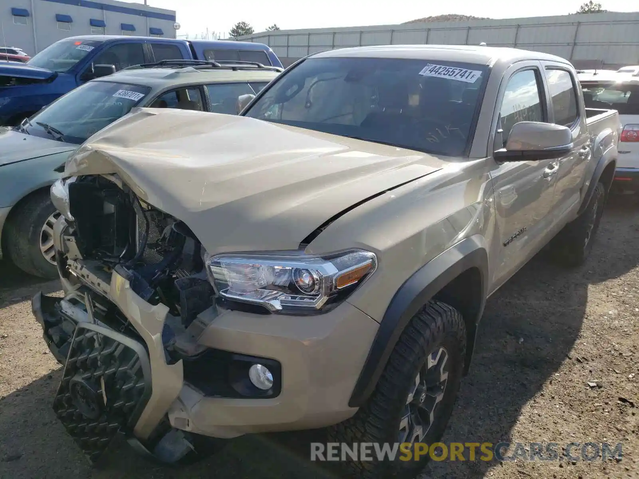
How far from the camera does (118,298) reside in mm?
1926

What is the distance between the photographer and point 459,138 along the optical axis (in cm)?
274

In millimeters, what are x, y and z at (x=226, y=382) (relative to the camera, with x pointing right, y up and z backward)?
(-329, -508, -1837)

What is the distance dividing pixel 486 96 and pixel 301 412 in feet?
6.54

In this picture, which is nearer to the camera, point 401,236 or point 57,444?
point 401,236

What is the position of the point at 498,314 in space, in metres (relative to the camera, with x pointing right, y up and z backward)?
(1.40, -0.59, -4.06)

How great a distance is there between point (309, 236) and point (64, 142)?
3470 millimetres

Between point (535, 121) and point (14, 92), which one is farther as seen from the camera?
point (14, 92)

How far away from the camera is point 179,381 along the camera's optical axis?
5.76 feet

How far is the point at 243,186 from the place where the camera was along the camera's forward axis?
1.99 meters

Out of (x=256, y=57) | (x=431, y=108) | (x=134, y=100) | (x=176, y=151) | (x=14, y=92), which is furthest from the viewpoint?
(x=256, y=57)

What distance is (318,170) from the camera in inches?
86.7

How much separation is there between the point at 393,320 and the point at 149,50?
23.7ft

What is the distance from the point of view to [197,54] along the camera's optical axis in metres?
8.11

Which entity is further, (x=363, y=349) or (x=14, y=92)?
(x=14, y=92)

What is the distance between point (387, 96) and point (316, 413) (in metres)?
1.98

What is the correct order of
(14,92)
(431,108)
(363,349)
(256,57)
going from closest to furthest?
1. (363,349)
2. (431,108)
3. (14,92)
4. (256,57)

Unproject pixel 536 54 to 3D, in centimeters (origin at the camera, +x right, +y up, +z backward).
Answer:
(155, 132, -368)

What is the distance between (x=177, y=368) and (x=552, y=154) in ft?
6.90

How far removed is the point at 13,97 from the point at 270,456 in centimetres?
570

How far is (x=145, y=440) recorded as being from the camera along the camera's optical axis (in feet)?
6.34

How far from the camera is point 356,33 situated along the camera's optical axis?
3484 cm

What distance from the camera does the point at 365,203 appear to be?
6.49 feet
